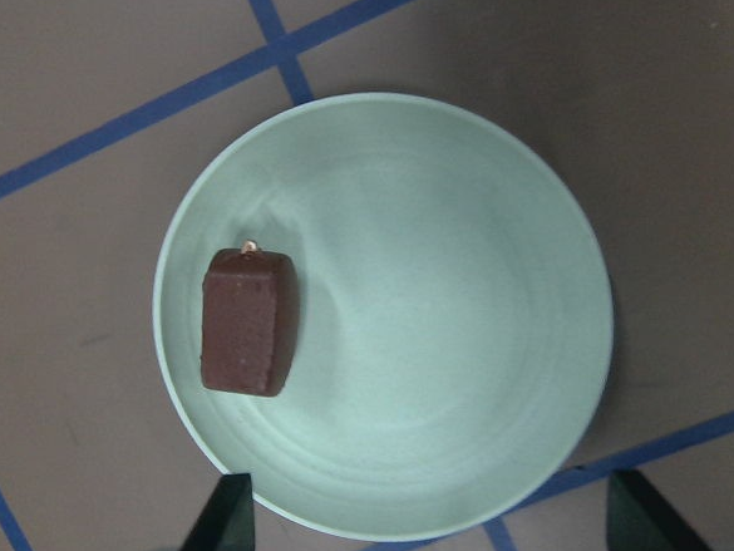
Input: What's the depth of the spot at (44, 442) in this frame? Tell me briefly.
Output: The spot at (44, 442) sits 306 mm from the camera.
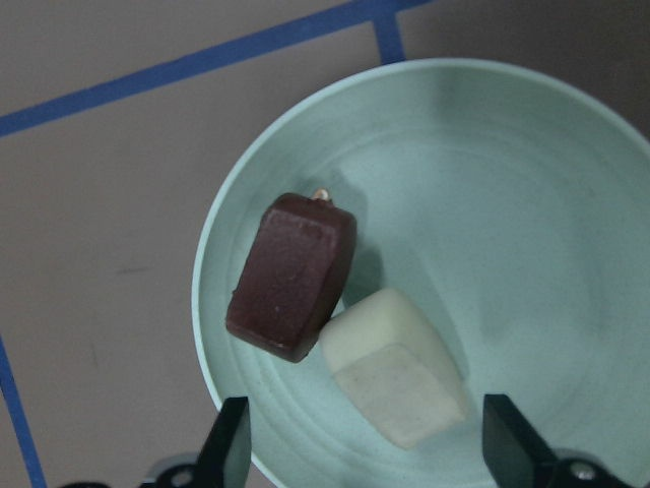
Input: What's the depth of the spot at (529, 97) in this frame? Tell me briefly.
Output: The spot at (529, 97) sits 170 mm from the camera.
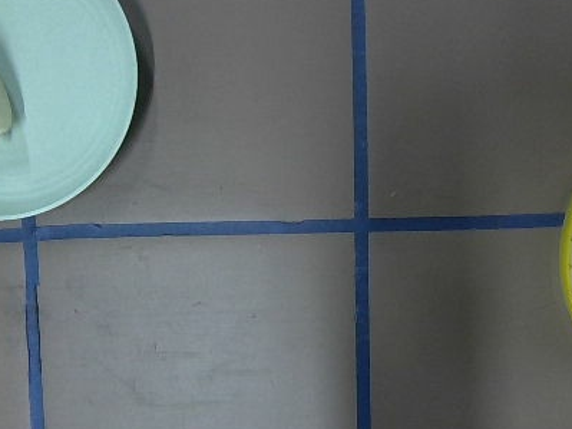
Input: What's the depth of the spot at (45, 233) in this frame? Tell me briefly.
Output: The spot at (45, 233) sits 485 mm from the camera.
